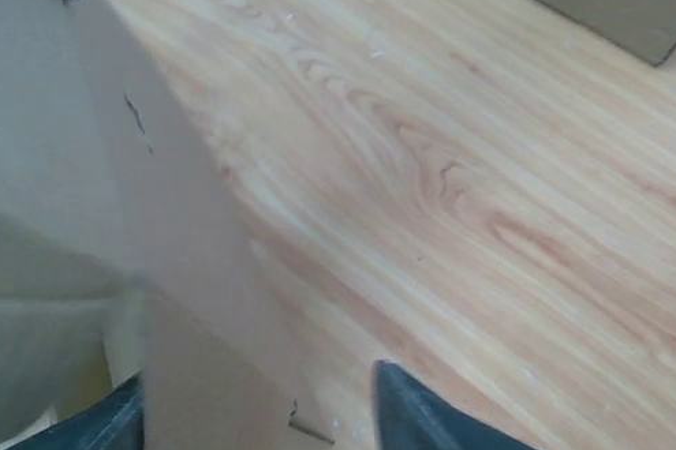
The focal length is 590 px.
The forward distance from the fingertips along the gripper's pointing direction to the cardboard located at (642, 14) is 28.5 cm.
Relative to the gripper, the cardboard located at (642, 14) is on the right.
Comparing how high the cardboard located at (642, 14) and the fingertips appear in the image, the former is higher.
